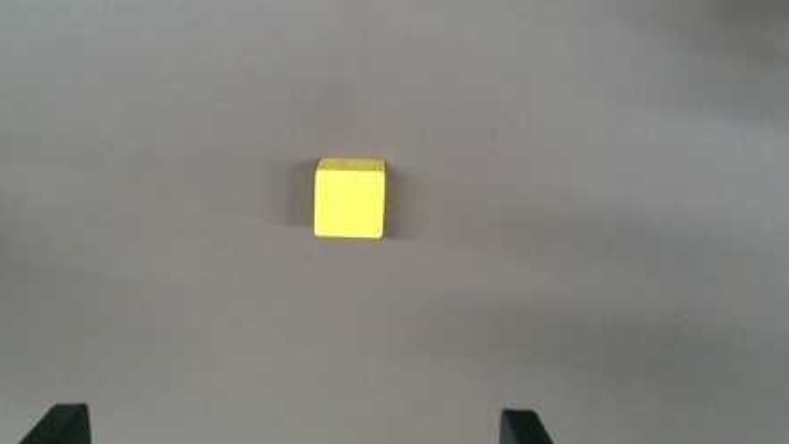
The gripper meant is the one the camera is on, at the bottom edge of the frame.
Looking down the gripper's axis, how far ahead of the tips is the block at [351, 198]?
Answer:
330 mm
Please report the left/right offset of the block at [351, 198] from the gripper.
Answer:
right: 16 mm
